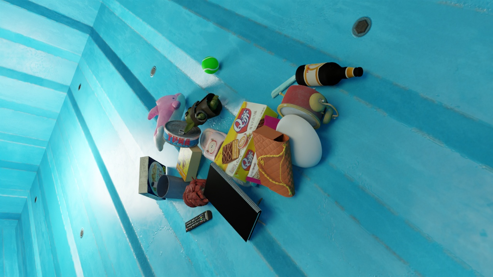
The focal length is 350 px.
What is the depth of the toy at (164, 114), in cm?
137.9
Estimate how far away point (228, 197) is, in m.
1.014
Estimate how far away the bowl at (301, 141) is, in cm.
90.5
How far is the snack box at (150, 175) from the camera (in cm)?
137.3
